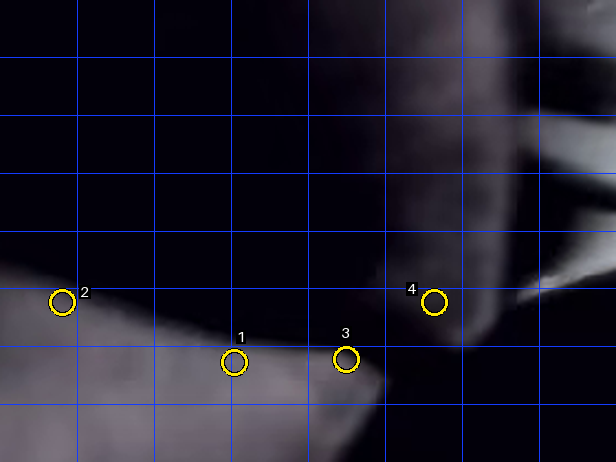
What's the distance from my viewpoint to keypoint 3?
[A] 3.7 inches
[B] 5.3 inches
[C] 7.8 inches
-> A
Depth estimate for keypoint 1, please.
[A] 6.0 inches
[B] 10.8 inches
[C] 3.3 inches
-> C
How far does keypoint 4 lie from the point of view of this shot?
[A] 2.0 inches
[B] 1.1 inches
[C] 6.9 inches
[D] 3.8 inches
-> D
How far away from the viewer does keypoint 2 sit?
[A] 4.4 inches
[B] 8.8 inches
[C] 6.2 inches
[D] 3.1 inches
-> D
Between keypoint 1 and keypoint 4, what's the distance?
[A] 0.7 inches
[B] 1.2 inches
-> B
